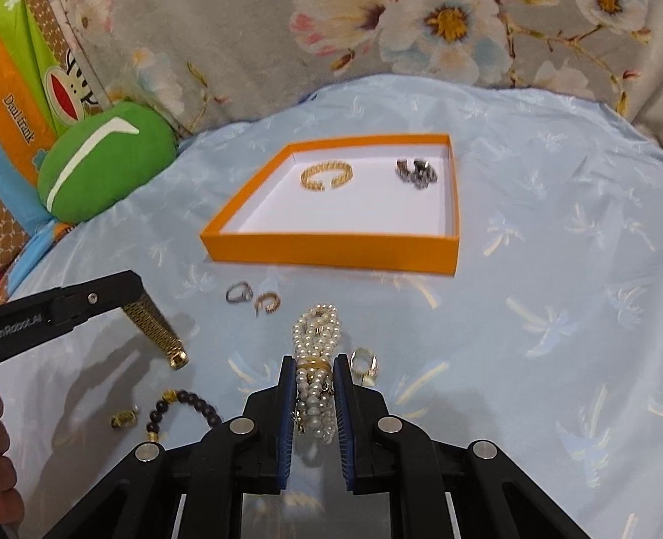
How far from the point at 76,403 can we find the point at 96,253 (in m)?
0.28

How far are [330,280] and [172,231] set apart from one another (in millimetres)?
233

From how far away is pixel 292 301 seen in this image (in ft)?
0.69

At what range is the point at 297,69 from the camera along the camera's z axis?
0.48 metres

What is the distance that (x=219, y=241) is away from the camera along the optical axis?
24.5cm

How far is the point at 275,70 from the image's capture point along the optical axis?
48.7cm

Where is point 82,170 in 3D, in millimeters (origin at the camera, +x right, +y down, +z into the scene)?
(-524, -225, 477)

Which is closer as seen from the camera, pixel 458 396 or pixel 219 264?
pixel 458 396

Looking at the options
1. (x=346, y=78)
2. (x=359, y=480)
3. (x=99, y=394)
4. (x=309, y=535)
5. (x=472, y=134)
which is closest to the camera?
(x=359, y=480)

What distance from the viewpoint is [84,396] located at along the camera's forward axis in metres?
0.17

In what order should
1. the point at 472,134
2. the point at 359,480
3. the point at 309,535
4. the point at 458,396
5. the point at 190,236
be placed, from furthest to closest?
the point at 472,134 → the point at 190,236 → the point at 458,396 → the point at 309,535 → the point at 359,480

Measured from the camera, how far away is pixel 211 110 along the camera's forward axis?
566 millimetres

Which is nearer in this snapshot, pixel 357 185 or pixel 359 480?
pixel 359 480

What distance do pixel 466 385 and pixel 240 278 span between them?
0.600ft

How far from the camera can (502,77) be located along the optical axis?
395 millimetres

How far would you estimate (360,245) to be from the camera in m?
0.20

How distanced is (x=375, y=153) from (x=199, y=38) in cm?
42.9

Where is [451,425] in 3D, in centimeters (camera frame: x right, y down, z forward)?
(5.8, 7.3, 12.6)

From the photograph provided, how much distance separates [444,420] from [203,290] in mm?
203

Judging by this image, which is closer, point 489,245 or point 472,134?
point 489,245

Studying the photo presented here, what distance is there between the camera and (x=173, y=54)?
45.2cm

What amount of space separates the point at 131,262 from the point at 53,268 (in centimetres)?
26.1

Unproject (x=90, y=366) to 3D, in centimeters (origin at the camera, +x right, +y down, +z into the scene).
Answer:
(-20.6, 8.0, 19.7)
